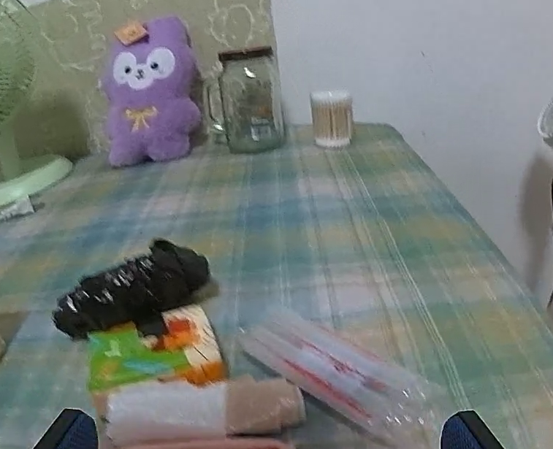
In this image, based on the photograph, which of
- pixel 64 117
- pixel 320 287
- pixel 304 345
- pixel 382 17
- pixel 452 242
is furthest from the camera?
pixel 64 117

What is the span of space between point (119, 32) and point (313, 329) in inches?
22.40

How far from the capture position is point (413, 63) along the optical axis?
0.657 meters

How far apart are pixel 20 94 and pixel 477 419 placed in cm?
61.2

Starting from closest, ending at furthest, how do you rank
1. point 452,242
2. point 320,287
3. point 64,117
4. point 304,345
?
point 304,345
point 320,287
point 452,242
point 64,117

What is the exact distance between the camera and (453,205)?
0.408 meters

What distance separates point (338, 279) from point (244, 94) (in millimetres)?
345

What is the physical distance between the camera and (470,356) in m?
0.227

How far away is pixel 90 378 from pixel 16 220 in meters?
0.379

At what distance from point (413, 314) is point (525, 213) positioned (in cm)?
63.6

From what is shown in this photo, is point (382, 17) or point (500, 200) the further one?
point (500, 200)

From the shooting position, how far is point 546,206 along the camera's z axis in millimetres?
758

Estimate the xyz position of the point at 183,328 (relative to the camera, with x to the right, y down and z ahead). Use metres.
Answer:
(-0.051, 0.057, 0.241)

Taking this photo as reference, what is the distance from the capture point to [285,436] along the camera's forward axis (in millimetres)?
195

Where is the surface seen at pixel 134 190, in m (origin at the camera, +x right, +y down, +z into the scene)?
(-0.169, -0.044, 0.522)

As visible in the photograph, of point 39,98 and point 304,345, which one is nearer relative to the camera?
point 304,345

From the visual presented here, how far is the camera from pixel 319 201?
17.01 inches

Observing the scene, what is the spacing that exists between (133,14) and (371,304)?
58.1 centimetres

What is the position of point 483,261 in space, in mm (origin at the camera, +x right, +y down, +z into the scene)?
(157, 24, 315)

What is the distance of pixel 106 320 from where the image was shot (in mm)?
255

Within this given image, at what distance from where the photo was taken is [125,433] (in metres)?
0.183

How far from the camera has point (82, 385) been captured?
23.4cm

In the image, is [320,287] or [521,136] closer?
[320,287]
